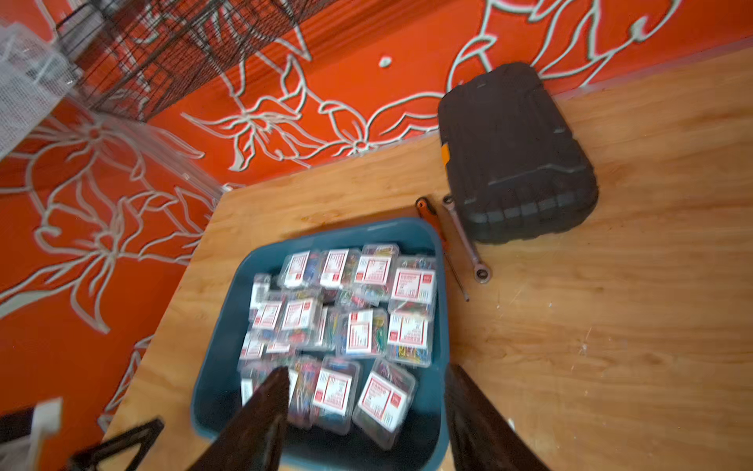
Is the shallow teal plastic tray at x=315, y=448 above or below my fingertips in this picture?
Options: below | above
below
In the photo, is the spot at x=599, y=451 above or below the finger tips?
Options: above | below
below
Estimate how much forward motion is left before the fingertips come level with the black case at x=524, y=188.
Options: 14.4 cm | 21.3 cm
21.3 cm
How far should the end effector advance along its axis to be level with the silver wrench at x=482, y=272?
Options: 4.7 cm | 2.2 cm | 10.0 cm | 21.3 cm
21.3 cm
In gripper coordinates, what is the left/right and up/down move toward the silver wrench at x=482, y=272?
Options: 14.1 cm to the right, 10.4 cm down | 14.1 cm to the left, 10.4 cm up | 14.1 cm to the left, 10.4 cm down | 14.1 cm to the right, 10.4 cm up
14.1 cm to the right, 10.4 cm down
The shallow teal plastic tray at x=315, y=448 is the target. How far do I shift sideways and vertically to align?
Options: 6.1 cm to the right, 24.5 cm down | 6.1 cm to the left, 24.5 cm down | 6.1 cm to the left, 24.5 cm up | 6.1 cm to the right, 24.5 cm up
6.1 cm to the left, 24.5 cm down
